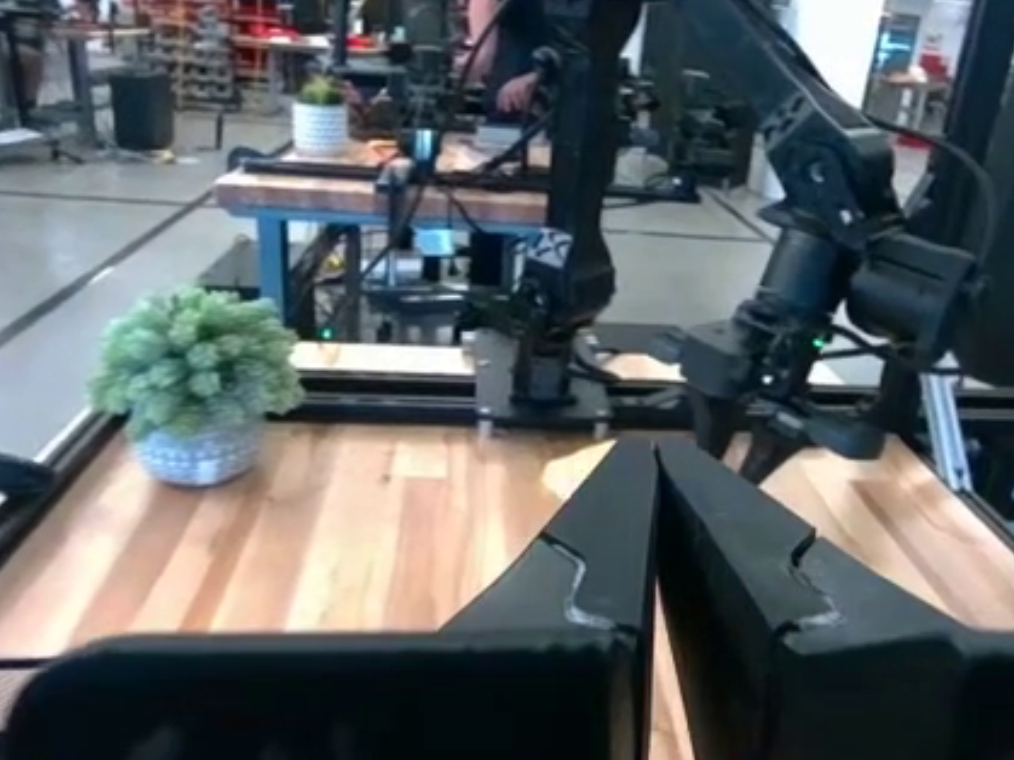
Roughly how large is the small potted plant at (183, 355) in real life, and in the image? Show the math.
Actual span ~ 13.9 cm
Edge pixels: (142, 303), (258, 449)
Apparent span = sqrt((258 - 142)**2 + (449 - 303)**2) = 186 px
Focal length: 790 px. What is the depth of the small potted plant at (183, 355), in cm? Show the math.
Depth = focal length * actual span / apparent span = 790 * 13.9 / 186 = 59.0 cm
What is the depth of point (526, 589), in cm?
6.4
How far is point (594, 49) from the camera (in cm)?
64.9
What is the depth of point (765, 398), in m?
0.59
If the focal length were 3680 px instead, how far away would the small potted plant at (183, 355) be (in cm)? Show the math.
Depth = focal length * actual span / apparent span = 3680 * 13.9 / 186 = 275.0 cm
